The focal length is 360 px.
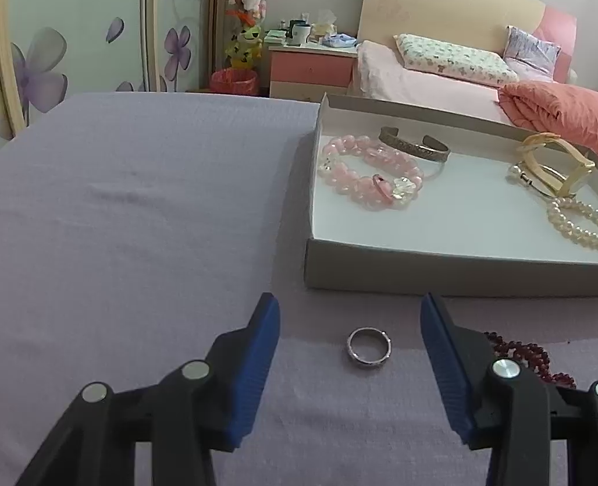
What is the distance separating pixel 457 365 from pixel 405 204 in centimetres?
19.1

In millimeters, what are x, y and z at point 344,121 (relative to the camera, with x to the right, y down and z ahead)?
(41, -114, 322)

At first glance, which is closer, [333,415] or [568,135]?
[333,415]

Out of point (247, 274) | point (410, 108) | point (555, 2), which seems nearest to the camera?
point (247, 274)

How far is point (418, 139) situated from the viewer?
1.065ft

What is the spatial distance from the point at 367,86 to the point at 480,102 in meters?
0.514

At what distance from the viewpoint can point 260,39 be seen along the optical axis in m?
1.755

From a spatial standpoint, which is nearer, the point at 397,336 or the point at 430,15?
the point at 397,336

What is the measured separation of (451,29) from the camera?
172.0 centimetres

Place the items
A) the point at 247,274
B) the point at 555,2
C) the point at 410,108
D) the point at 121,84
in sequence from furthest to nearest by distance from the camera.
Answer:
the point at 555,2 → the point at 121,84 → the point at 410,108 → the point at 247,274

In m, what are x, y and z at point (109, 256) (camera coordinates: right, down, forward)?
(-0.117, 0.010, 0.198)

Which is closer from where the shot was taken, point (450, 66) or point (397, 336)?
point (397, 336)

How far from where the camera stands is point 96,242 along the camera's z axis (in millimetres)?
206

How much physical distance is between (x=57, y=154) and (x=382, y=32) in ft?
6.618

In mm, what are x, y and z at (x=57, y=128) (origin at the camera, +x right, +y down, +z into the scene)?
(-277, -118, 319)

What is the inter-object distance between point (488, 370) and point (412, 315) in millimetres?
115

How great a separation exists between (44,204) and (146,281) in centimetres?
13.2

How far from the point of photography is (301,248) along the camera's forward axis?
21.5cm

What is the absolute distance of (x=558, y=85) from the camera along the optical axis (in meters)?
1.062

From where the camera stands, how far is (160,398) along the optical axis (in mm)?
68

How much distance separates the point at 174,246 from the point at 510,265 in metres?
0.193

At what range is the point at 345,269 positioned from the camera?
0.178 meters

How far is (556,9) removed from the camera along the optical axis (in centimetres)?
149.1
